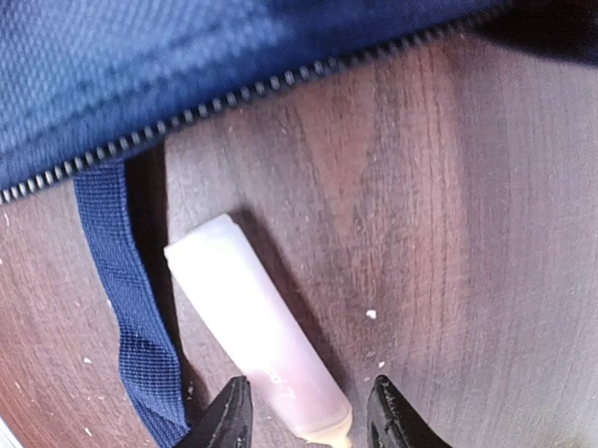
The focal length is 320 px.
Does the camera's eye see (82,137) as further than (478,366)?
No

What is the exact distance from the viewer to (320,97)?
0.08 m

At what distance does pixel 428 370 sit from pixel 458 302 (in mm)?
29

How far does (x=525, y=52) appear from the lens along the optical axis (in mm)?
75

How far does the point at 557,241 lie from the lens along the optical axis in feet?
0.29

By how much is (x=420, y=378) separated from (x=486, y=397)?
39mm

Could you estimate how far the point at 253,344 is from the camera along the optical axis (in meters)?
0.09

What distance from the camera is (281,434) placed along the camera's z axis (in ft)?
0.36

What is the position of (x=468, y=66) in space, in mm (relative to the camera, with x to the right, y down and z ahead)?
(49, -46, 78)

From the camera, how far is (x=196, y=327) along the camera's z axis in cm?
10.0

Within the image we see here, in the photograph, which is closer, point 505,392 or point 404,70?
point 404,70

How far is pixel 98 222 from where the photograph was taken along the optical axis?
8.4 centimetres

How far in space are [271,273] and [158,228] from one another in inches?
1.50

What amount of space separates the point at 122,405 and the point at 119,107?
12.7 centimetres

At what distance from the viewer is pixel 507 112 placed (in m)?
0.08

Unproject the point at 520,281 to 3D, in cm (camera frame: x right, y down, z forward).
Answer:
(7.7, 2.1, 9.3)

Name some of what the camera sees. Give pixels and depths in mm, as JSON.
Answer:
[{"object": "blue strap", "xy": [127, 308], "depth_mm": 96}, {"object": "pale pink-white tube", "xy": [252, 327], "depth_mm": 85}]
